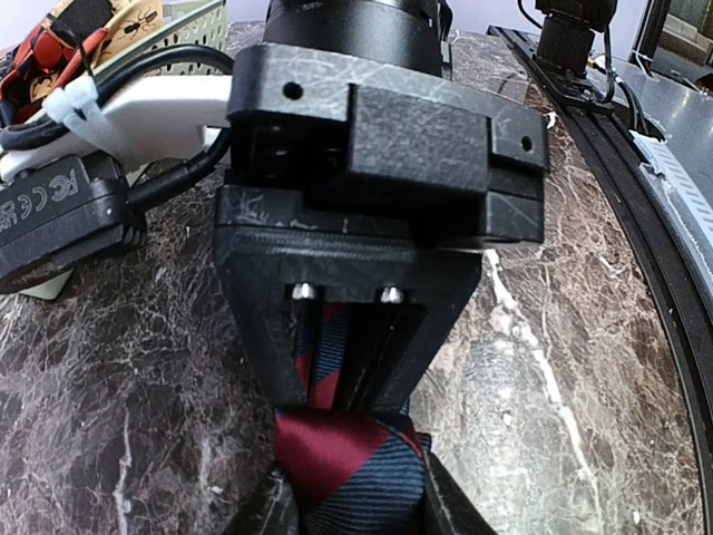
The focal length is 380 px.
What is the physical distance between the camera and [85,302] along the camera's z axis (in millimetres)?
157

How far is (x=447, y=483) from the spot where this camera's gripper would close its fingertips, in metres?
0.03

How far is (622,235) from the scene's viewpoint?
193mm

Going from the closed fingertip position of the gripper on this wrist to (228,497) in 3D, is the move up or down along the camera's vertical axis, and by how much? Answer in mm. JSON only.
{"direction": "down", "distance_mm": 22}

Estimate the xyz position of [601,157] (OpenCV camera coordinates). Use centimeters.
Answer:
(20.4, -8.9, 25.2)

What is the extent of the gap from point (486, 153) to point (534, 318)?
11.7 centimetres

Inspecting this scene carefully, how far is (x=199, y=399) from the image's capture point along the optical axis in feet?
0.43

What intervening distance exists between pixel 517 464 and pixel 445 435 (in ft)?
0.10

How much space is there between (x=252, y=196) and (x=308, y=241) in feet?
0.05

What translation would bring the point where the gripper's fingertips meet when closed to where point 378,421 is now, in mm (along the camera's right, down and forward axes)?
(5, -18, -7)

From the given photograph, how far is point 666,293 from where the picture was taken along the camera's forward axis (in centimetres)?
16.5

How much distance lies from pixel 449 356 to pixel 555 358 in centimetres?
4.8

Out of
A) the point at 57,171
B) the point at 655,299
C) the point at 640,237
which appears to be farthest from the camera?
the point at 640,237

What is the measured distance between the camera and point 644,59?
0.46 m

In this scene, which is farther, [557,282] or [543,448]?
[557,282]

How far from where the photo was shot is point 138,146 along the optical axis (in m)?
0.09

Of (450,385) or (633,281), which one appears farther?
(633,281)

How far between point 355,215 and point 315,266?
0.047ft

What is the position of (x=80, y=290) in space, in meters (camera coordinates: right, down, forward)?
(-0.135, 0.011, 0.162)

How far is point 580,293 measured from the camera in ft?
0.54

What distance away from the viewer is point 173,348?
144mm

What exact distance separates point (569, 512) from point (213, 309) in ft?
0.54

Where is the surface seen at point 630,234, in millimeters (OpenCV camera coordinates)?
(179, -22, 195)

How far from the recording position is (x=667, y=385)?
0.13 metres

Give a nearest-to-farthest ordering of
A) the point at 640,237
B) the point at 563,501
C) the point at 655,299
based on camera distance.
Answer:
the point at 563,501, the point at 655,299, the point at 640,237

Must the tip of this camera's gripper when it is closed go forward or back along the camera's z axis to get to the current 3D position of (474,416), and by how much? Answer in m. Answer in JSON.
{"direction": "forward", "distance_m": 0.036}

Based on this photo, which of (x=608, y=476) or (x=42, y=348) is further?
(x=42, y=348)
